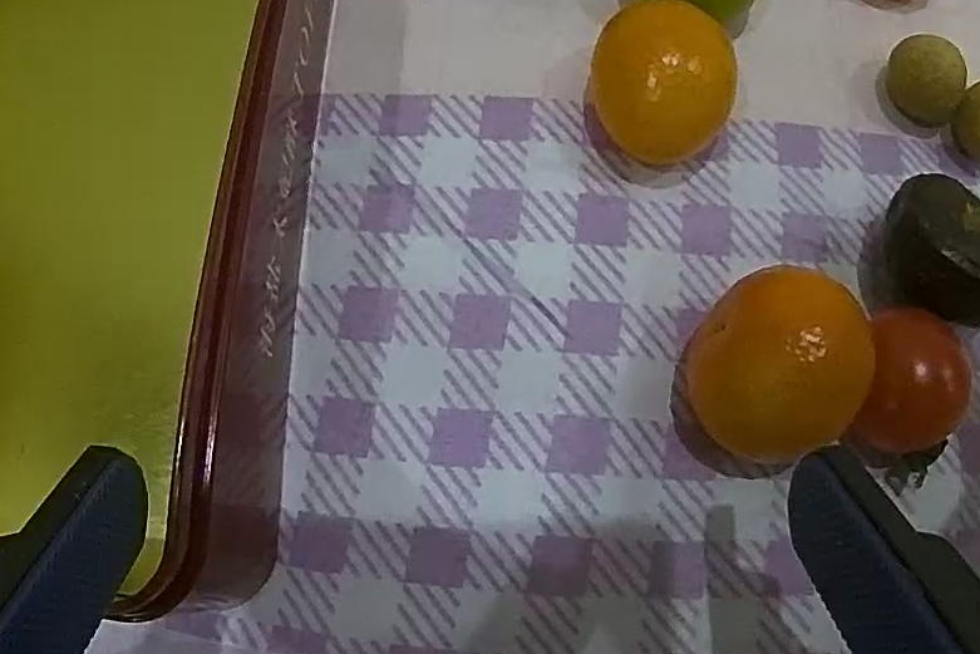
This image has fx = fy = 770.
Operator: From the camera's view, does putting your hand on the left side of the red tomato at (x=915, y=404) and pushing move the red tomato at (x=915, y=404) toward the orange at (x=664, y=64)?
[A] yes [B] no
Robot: [B] no
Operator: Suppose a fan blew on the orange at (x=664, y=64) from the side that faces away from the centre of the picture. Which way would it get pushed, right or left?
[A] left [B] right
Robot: [A] left
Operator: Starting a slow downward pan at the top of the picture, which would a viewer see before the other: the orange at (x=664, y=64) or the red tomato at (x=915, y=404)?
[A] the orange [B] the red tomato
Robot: [A] the orange
